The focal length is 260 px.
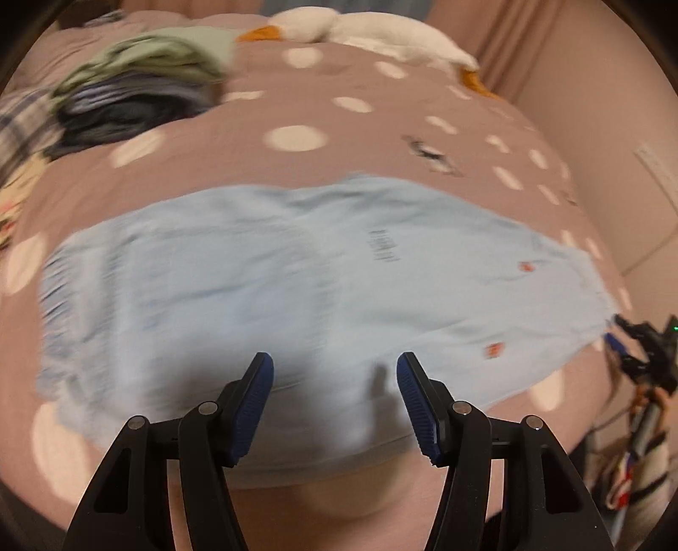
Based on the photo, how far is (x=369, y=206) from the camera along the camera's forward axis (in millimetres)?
187

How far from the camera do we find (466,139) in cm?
37.2

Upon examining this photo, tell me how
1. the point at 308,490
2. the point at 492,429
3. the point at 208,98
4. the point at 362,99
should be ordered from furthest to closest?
the point at 362,99 → the point at 208,98 → the point at 308,490 → the point at 492,429

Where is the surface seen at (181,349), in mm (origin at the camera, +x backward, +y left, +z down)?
(-110, 77, 30)

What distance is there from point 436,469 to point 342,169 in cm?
24.3

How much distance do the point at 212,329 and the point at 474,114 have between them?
2.027 ft

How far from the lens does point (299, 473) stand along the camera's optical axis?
3.88 inches

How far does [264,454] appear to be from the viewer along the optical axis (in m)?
0.099

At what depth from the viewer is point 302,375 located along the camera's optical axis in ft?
0.404

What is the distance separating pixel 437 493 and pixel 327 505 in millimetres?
63

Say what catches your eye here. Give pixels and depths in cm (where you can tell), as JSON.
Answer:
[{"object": "bed", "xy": [295, 101], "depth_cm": 28.8}, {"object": "light blue pants", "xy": [270, 271], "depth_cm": 14.4}, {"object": "plush goose", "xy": [359, 30]}]

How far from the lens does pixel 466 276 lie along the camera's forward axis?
0.186m

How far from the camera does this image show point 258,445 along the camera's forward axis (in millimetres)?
101

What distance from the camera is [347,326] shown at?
0.143m

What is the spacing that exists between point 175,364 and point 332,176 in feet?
0.617

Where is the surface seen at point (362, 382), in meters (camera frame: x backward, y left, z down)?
(-0.130, -0.013, 0.049)

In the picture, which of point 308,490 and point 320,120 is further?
point 320,120

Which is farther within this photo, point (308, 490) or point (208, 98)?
point (208, 98)
